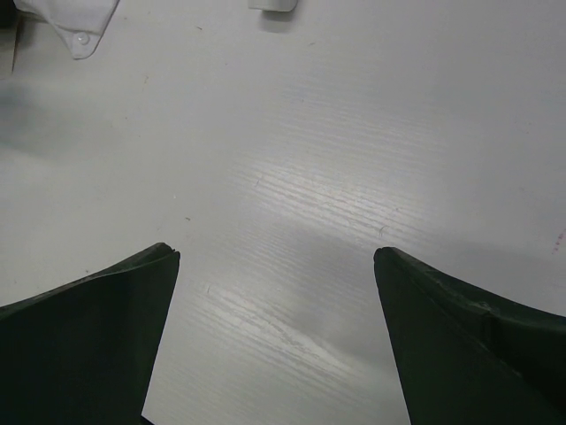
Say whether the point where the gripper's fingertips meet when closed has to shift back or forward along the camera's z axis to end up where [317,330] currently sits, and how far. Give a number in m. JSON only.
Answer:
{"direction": "forward", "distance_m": 0.072}

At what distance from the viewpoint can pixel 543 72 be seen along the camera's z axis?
209 mm

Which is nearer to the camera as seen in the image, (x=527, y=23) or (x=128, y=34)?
(x=527, y=23)

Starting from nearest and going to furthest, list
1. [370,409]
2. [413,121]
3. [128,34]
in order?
[370,409] < [413,121] < [128,34]

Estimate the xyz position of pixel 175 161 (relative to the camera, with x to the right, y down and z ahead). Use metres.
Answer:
(-0.086, -0.039, 0.282)

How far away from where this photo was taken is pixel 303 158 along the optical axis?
0.811 feet

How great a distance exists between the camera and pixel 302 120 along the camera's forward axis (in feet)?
0.832

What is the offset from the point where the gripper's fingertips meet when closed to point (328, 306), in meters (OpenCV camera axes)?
(0.033, 0.043, 0.073)

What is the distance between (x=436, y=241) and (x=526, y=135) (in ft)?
0.271

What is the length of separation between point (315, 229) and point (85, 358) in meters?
0.171

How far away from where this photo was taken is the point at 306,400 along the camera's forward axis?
21.5 cm

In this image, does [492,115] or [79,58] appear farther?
[79,58]

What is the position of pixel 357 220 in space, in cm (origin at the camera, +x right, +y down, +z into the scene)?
(5.0, 0.6, 22.7)

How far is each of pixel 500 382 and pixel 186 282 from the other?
0.222 metres

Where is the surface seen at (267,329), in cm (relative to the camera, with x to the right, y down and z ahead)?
(-0.9, 8.0, 23.1)

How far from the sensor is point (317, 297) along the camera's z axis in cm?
22.5

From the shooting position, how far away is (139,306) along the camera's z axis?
0.357 ft

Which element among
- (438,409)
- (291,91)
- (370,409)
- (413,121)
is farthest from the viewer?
(291,91)

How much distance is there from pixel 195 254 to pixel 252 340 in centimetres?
7.5

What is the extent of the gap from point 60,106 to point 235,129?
0.657 ft

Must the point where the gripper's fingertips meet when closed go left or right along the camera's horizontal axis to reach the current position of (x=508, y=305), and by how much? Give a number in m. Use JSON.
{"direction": "right", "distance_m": 0.058}

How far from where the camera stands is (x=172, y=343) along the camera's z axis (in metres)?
0.252

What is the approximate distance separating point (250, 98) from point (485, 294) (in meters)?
0.225

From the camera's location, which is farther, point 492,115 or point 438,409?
point 492,115

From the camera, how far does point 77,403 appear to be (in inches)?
3.02

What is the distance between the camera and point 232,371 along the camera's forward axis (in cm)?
23.3

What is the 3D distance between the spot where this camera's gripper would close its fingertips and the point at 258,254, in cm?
9.6
